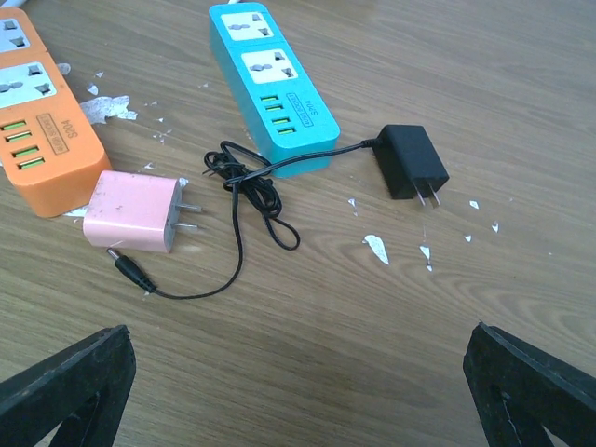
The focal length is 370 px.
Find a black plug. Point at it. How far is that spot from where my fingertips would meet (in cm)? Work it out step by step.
Where the fingertips would meet: at (301, 350), depth ≈ 9.6 cm
Black plug: at (408, 160), depth ≈ 24.6 cm
Ahead = object depth - fingertip depth = 24.6 - 9.6 = 15.0 cm
Right of the fingertips ≈ 7.3 cm
Down from the fingertips ≈ -7.6 cm
Total distance = √(ahead² + right² + down²) = √(15.0² + 7.3² + (-7.6)²) = 18.3 cm
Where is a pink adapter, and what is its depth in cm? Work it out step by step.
Position in the image: (133, 209)
Edge pixels: (138, 249), (146, 175)
Span in pixels = √((146 - 138)² + (249 - 175)²) = 74 px
Real span ≈ 4.2 cm
Distance from the camera = focal length × real span / span in pixels = 370 × 4.2 / 74 = 21.0 cm
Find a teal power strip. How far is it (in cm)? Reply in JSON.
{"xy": [289, 118], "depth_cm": 24.4}
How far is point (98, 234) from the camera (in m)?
0.192
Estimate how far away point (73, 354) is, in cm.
7.5
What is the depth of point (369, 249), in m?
0.239
